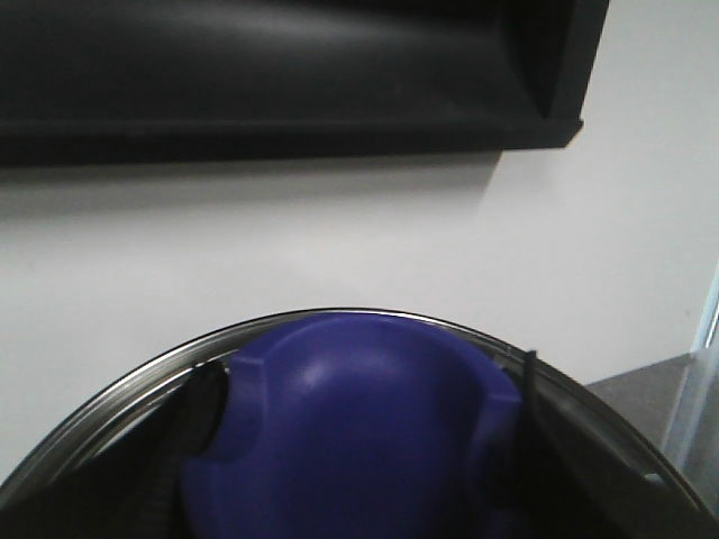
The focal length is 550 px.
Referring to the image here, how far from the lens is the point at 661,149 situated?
22.30 inches

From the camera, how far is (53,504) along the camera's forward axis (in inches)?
2.53

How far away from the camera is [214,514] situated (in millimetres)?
85

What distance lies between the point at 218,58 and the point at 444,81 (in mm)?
156

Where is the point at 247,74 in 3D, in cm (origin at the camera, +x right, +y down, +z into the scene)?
(-6.4, -9.9, 31.8)

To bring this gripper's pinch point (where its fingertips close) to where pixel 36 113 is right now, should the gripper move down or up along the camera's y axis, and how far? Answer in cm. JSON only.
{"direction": "up", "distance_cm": 9.6}

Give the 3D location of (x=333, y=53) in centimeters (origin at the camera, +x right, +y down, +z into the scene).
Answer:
(-1.7, -12.1, 34.7)

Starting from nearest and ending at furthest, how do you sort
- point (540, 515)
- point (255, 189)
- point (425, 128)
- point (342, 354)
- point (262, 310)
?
point (540, 515)
point (342, 354)
point (425, 128)
point (255, 189)
point (262, 310)

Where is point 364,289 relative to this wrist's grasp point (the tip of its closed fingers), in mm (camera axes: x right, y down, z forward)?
(4, 2, 340)

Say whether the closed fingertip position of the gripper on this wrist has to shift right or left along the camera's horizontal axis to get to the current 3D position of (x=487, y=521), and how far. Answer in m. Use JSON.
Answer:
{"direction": "right", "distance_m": 0.022}

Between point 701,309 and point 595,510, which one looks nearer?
point 595,510

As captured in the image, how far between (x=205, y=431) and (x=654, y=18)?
21.28 inches

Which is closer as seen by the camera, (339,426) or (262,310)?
(339,426)

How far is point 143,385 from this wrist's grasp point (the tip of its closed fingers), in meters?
0.065

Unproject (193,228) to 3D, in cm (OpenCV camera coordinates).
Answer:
(-11.2, -1.3, 37.3)

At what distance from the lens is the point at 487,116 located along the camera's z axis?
393 millimetres

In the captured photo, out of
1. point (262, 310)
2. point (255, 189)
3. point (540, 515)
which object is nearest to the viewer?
point (540, 515)

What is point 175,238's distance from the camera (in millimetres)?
369

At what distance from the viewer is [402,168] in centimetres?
43.8

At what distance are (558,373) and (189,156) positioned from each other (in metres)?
0.220

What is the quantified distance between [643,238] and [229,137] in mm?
490

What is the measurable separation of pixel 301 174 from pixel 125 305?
0.486 feet

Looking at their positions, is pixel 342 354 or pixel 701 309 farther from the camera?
pixel 701 309

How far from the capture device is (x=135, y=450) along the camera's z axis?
0.078 metres

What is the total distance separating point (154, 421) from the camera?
0.282 feet

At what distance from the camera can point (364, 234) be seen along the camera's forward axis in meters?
0.440

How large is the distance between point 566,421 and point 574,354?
0.586 metres
